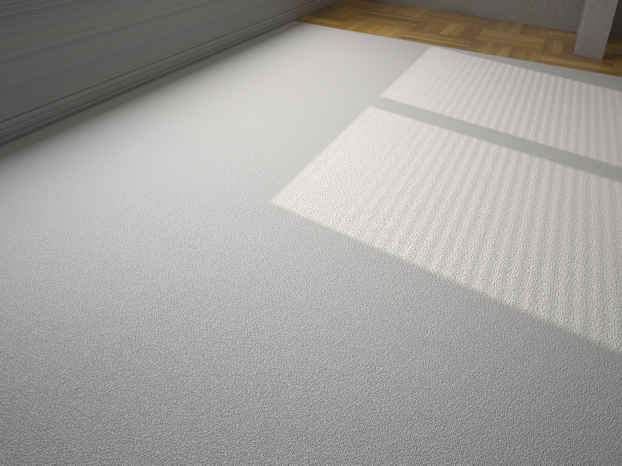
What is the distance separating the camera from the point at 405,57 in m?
4.21

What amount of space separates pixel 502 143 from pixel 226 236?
153 centimetres

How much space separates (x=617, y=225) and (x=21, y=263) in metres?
1.99

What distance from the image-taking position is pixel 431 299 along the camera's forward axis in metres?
1.88

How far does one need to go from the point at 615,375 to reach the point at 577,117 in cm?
212

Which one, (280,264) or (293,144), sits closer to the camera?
(280,264)

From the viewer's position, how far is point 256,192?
7.76 ft

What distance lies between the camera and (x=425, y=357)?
5.44 feet

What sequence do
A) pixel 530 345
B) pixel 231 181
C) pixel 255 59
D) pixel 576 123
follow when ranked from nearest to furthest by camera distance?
pixel 530 345 < pixel 231 181 < pixel 576 123 < pixel 255 59

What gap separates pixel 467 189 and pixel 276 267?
3.12 feet

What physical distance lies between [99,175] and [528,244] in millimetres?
1524

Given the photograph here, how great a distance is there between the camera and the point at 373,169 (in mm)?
2625

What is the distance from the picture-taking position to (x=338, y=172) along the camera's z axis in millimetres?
2576

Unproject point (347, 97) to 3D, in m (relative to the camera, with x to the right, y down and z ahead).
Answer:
(0.19, -0.71, 3.39)

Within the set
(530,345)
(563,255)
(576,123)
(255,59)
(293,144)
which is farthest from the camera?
(255,59)

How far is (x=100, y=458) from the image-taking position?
1.33 metres

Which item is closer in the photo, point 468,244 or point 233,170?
point 468,244

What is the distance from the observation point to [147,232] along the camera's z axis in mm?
2075

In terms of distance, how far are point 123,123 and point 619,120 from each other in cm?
252

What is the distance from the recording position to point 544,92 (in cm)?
377

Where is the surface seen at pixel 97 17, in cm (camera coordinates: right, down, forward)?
(-94, -94, 283)

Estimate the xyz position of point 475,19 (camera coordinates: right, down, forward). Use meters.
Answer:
(1.43, -1.85, 5.55)

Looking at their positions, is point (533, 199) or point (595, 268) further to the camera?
point (533, 199)
